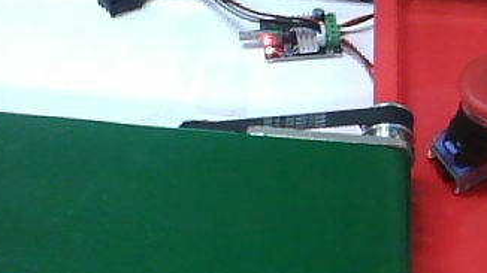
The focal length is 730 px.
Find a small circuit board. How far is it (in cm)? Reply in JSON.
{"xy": [312, 36], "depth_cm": 46.1}
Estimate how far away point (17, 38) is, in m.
0.464
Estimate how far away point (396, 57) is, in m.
0.420
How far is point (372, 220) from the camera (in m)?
0.321
